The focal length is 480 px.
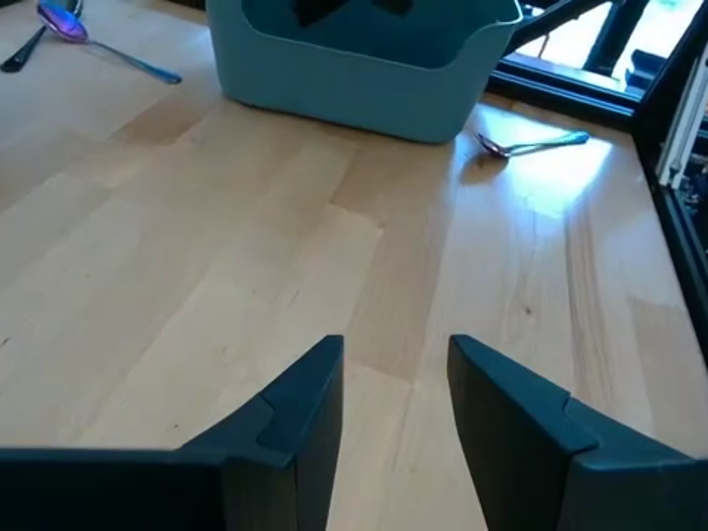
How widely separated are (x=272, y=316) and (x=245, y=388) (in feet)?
0.165

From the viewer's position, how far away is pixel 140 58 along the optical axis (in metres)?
0.486

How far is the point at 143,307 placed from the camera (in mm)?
272

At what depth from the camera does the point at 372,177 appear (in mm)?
407

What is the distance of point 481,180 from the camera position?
0.434 meters

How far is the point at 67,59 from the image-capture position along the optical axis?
0.460 m

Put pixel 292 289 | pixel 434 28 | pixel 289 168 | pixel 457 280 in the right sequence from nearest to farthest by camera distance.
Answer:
pixel 292 289
pixel 457 280
pixel 289 168
pixel 434 28

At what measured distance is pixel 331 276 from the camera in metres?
0.315

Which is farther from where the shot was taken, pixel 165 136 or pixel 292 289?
pixel 165 136

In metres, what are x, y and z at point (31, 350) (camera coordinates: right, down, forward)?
(-0.165, 0.043, 0.241)

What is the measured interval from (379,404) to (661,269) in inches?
11.02

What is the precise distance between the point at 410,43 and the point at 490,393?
537mm

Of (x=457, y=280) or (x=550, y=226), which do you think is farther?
(x=550, y=226)

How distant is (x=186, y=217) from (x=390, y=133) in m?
0.211

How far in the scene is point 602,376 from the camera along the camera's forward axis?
11.62 inches

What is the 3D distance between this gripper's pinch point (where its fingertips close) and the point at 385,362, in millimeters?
169

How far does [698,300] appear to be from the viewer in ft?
1.180

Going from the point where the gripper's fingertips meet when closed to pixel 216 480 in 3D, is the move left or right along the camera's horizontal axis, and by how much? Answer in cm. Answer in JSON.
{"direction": "left", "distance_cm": 2.0}

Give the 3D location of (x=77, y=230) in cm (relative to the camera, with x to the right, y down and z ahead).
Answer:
(-17.8, -2.2, 30.5)

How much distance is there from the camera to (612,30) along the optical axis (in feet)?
7.706

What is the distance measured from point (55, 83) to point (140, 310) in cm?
28.7

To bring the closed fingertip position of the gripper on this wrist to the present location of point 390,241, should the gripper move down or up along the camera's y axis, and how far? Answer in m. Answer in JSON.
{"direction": "up", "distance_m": 0.038}

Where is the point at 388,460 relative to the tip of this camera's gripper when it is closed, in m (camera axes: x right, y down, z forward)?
(0.008, 0.076, 0.124)

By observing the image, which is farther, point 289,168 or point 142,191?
point 289,168

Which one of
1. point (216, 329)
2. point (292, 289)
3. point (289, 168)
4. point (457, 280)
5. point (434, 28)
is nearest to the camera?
point (216, 329)

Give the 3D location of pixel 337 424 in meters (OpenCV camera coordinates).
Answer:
(-0.003, 0.030, 0.090)

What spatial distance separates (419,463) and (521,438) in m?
0.180
